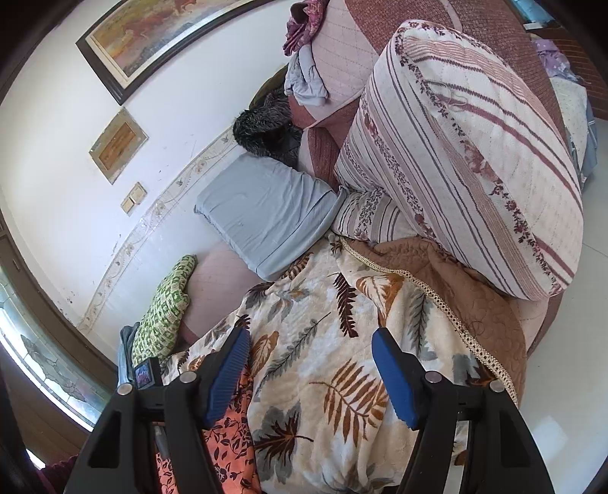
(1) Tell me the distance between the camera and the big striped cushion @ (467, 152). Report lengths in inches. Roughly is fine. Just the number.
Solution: 5
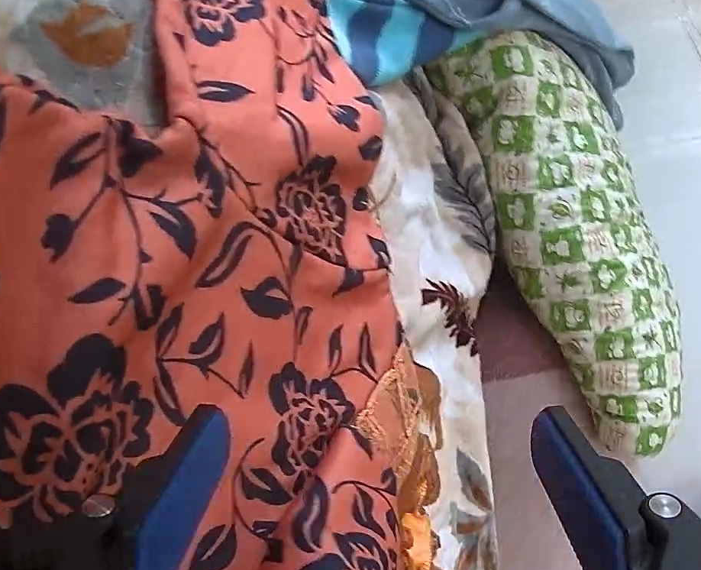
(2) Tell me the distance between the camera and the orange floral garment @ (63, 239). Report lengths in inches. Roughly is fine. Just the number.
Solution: 5
